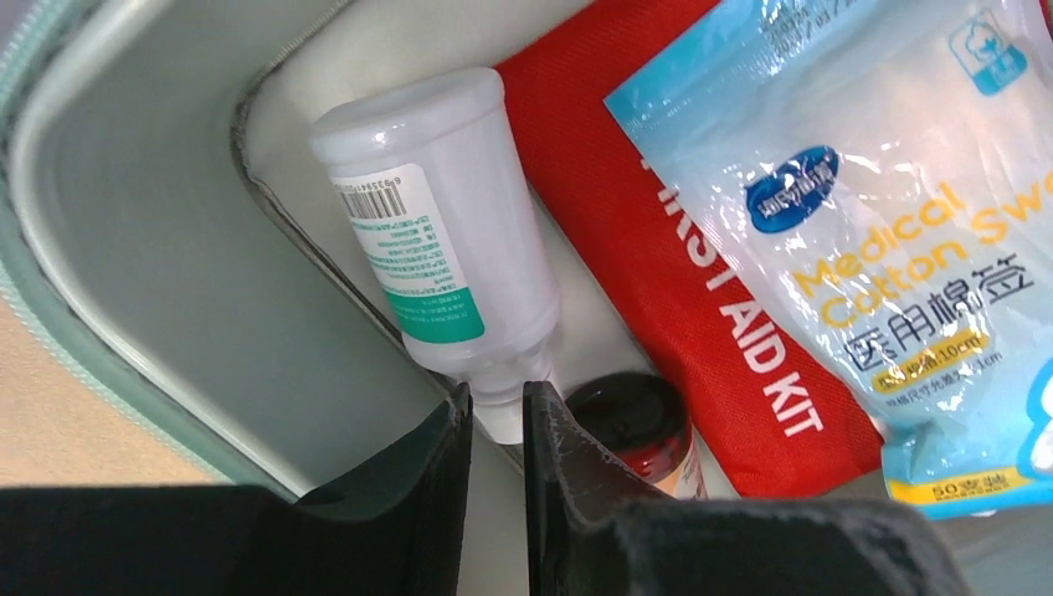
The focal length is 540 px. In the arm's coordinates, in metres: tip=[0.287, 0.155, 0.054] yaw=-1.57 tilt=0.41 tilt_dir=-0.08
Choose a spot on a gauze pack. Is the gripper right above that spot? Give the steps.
Gauze pack: pixel (838, 121)
Going straight down, the gripper lands at: (506, 393)
Gap right in the picture ~ 0.078 m
Gap up in the picture ~ 0.073 m
Picture right, in the arm's axes = (cos(yaw), sin(yaw)) = (cos(-1.57), sin(-1.57)) = (0.001, -1.000)
Picture up, in the arm's axes = (-sin(yaw), cos(yaw)) = (1.000, 0.001)
Move = gap right * picture right + gap up * picture up = 0.078 * (0.001, -1.000) + 0.073 * (1.000, 0.001) = (0.073, -0.078) m
Goal = tip + move = (0.287, 0.155) + (0.073, -0.078) = (0.360, 0.077) m
Length of the move = sqrt(0.073**2 + (-0.078)**2) = 0.107 m
Lined up (within 0.02 m)? 0.107 >= 0.02, so no
